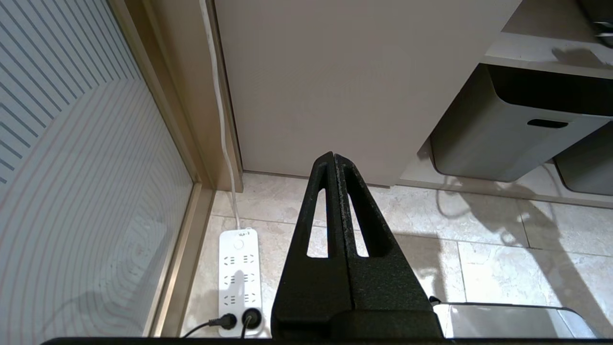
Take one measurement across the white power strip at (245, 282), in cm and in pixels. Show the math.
Actual size: about 9.3 cm
Opposite edges: (218, 282), (260, 282)
Size in pixels = 260 - 218 = 42 px
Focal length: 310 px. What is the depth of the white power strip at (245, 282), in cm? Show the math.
Depth = focal length * actual size / size in pixels = 310 * 9.3 / 42 = 68.6 cm
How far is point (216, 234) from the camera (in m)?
0.771
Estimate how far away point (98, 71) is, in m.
0.325
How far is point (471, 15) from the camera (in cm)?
41.4
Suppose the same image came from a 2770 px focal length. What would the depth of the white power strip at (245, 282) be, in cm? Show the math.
Depth = focal length * actual size / size in pixels = 2770 * 9.3 / 42 = 613.4 cm
